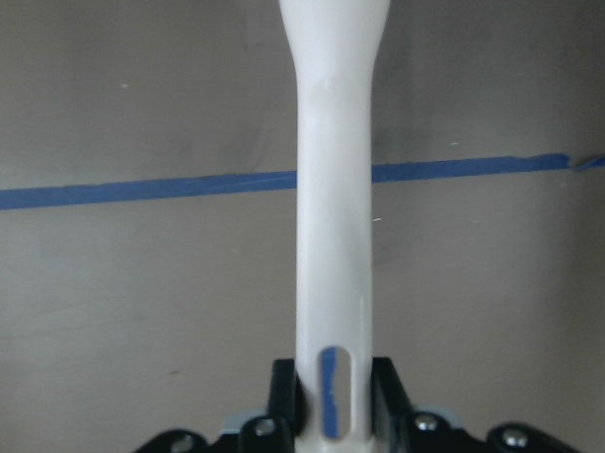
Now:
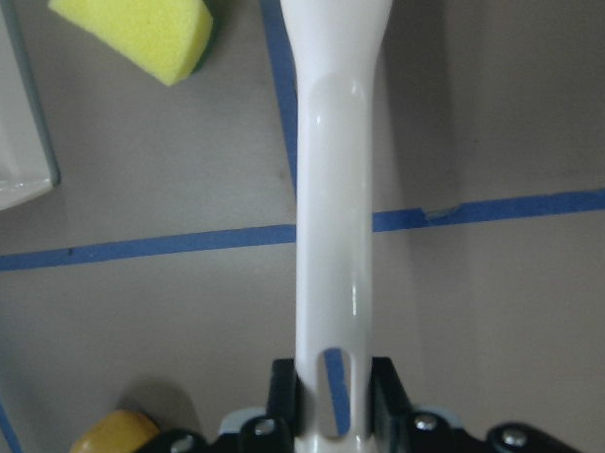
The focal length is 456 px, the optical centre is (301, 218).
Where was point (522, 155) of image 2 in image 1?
[30, 151]
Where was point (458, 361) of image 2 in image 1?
[3, 346]
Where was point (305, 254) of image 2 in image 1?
moved
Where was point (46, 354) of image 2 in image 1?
out of view
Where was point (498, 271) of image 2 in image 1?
[27, 257]
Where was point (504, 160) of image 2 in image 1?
[15, 154]
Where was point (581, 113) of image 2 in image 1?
[75, 118]
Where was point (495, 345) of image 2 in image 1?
[36, 328]
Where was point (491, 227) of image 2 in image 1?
[13, 215]
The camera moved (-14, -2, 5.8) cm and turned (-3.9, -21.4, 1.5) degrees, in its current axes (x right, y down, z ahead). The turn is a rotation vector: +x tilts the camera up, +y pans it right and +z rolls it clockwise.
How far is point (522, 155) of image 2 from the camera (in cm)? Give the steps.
Match in image 1: (30, 151)
Lens distortion: small
Without the rotation = (30, 151) rotated by (3.9, 21.4, -1.5) degrees = (223, 134)
Disparity in x = 223 - 522 = -299 px
Pixels from centre = 223 - 301 = -78 px
Depth = (focal length × move right - pixels from centre × move ahead) / disparity = (456 × (-14) - (-78) × 5.8) / (-299) = (-6384 - (-452.4)) / (-299) = -5931.6 / (-299) = 19.8 cm
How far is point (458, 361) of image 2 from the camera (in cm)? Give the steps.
Match in image 1: (3, 346)
Lens distortion: small
Without the rotation = (3, 346) rotated by (3.9, 21.4, -1.5) degrees = (211, 302)
Disparity in x = 211 - 458 = -247 px
Pixels from centre = 211 - 301 = -90 px
Depth = (focal length × move right - pixels from centre × move ahead) / disparity = (456 × (-14) - (-90) × 5.8) / (-247) = (-6384 - (-522)) / (-247) = -5862 / (-247) = 23.7 cm
